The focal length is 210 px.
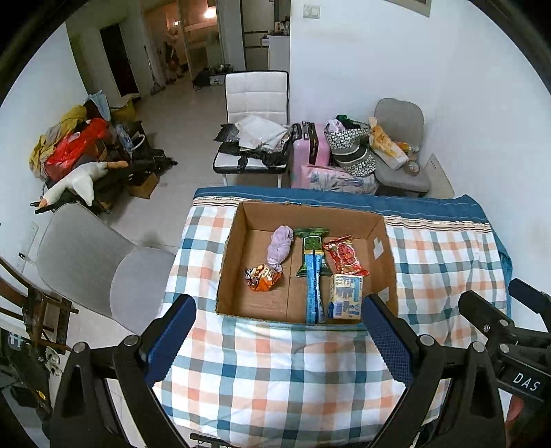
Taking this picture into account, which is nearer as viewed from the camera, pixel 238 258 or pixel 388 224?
pixel 238 258

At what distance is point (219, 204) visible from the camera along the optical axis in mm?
594

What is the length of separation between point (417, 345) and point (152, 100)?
4400mm

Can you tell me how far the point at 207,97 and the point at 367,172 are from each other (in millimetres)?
2757

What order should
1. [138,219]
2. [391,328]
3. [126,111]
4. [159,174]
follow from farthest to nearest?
[126,111] → [159,174] → [138,219] → [391,328]

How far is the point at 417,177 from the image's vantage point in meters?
1.093

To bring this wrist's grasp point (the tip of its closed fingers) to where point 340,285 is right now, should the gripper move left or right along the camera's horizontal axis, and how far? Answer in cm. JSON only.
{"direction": "right", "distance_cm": 12.9}

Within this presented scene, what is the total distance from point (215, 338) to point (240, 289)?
4.98 inches

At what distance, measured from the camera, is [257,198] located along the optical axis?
607mm

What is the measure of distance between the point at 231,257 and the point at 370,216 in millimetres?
327

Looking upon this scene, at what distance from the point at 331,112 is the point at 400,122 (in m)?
0.476

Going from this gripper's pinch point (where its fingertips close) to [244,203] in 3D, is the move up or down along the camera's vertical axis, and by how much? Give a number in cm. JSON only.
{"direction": "up", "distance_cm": 10.5}

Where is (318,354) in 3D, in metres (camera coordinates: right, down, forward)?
(0.086, 0.252, 0.387)

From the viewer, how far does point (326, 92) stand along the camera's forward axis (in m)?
1.088

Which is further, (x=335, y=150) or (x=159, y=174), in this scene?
(x=159, y=174)

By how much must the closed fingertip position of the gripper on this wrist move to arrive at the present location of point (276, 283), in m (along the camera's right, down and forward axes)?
(0.000, 0.078, 0.345)

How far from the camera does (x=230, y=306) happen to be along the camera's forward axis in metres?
0.431

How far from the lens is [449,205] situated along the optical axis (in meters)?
0.587

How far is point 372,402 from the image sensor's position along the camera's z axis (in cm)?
32.4

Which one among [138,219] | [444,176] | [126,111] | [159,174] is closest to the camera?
[444,176]

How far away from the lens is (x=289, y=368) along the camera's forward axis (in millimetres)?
373

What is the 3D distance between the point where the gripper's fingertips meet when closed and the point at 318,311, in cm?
32.4

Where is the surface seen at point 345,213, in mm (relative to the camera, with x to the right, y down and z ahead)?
(158, -48, 467)

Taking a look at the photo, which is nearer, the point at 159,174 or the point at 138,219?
the point at 138,219

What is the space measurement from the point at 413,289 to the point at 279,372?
389 millimetres

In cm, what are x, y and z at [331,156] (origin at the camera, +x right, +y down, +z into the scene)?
(34.0, -48.4, 122.4)

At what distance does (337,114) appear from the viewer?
120.5 cm
